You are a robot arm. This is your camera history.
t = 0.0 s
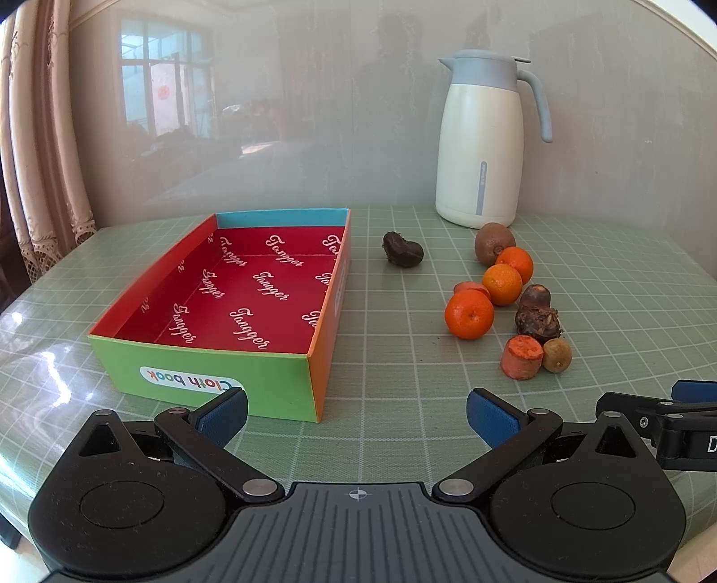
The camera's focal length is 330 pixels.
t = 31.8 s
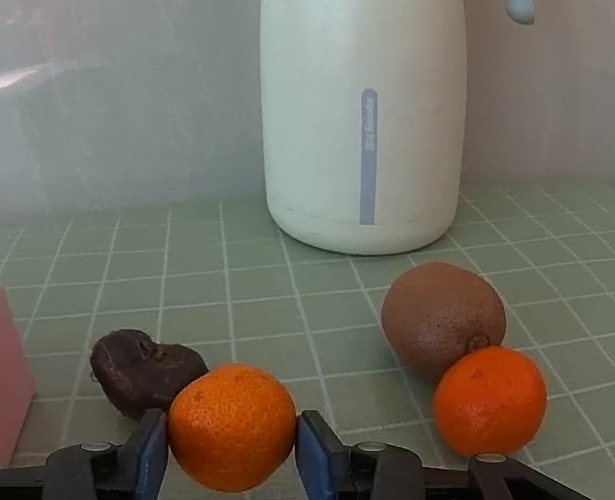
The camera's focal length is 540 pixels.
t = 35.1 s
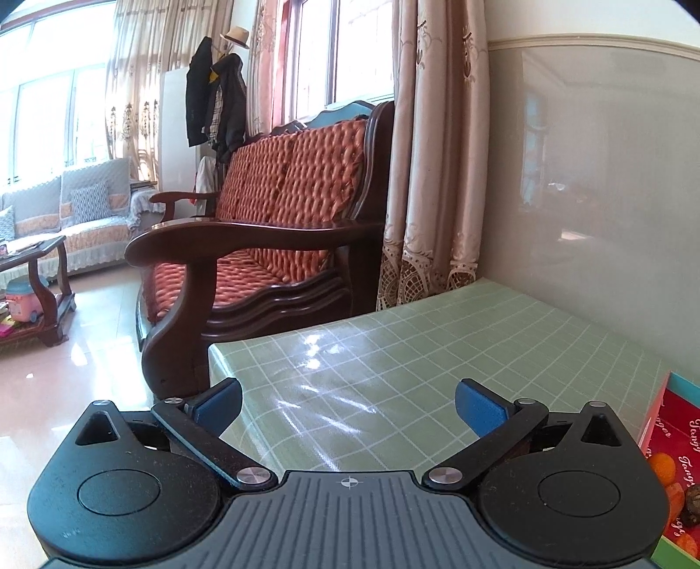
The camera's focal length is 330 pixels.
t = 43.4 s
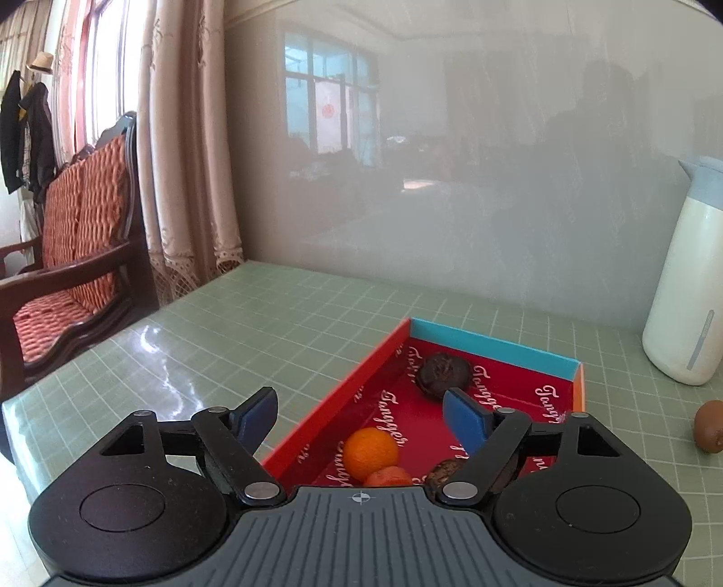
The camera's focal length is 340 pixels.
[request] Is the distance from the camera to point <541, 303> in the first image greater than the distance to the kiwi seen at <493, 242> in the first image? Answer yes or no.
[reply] no
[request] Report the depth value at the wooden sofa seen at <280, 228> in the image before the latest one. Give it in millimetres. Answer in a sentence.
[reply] The camera is separated from the wooden sofa seen at <280, 228> in the image before the latest one by 601 millimetres.
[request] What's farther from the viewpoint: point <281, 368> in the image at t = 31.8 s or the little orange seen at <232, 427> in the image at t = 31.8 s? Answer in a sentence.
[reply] Of point <281, 368> in the image at t = 31.8 s and the little orange seen at <232, 427> in the image at t = 31.8 s, the one with the larger depth is point <281, 368> in the image at t = 31.8 s.
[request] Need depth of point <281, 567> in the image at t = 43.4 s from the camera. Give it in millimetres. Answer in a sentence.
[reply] The depth of point <281, 567> in the image at t = 43.4 s is 40 millimetres.
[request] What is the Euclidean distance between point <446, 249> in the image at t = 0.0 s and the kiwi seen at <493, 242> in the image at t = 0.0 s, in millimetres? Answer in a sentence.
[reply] The kiwi seen at <493, 242> in the image at t = 0.0 s lies at a distance from point <446, 249> in the image at t = 0.0 s of about 73 millimetres.
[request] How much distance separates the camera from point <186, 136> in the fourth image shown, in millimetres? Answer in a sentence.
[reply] The distance from the camera to point <186, 136> in the fourth image shown is 520 millimetres.
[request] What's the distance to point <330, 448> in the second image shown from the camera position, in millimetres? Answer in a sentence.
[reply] Measured from the camera, point <330, 448> in the second image shown is 108 millimetres away.
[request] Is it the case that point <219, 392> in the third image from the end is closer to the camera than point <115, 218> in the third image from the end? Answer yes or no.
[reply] yes
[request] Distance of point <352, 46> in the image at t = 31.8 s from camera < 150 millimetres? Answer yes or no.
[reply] no
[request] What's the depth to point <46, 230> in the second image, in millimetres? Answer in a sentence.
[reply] Point <46, 230> in the second image has a depth from the camera of 355 millimetres.
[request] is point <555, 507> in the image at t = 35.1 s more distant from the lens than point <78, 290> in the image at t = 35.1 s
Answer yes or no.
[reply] no
